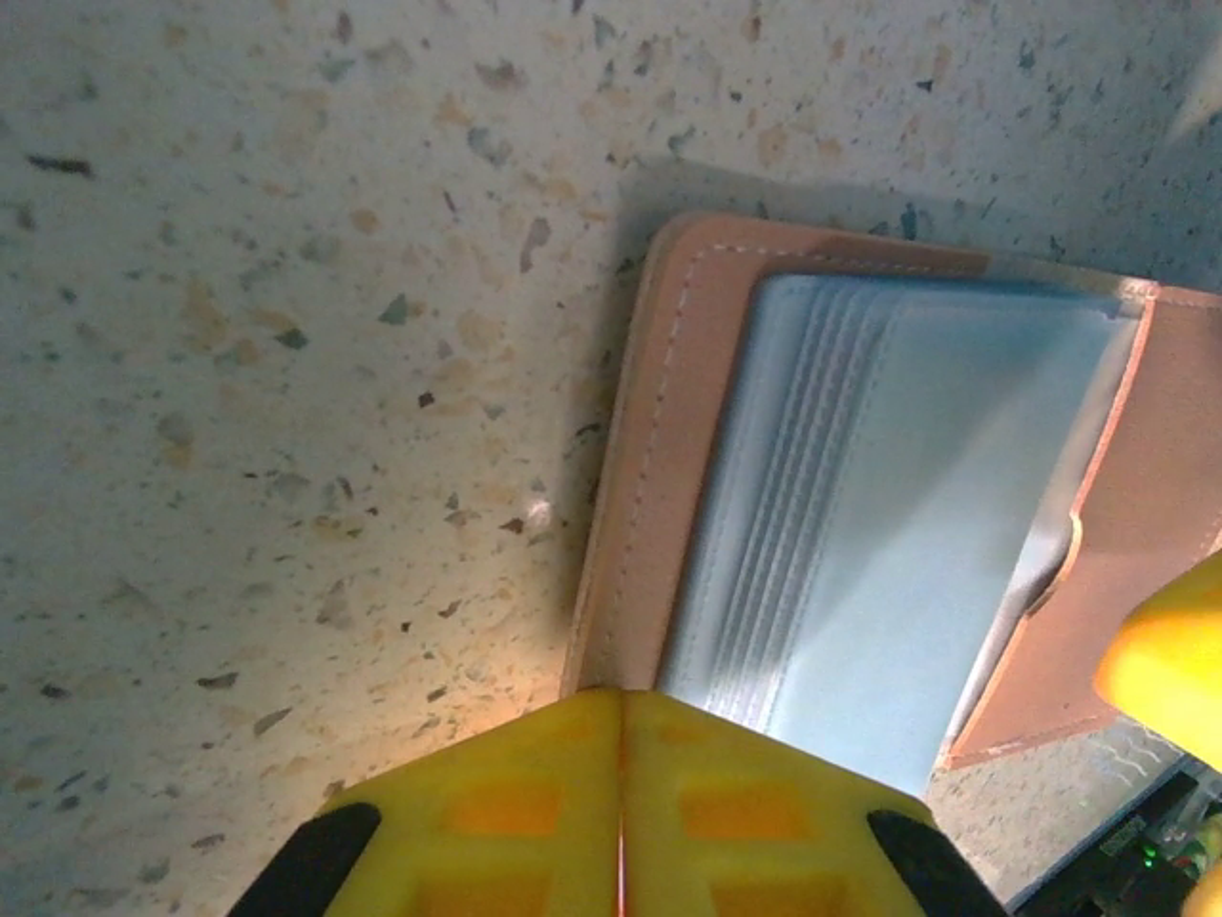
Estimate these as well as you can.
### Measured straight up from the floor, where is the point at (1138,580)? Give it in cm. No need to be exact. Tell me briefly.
It's 2cm up.

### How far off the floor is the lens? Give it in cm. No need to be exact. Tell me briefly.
It's 6cm up.

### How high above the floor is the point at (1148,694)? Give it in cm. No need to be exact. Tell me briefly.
It's 4cm up.

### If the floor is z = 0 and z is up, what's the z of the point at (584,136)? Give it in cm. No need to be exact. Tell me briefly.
Its height is 0cm.

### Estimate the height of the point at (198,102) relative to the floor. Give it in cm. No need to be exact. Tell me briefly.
It's 0cm up.

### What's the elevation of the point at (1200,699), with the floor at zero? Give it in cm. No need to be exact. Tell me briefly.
Its height is 4cm.

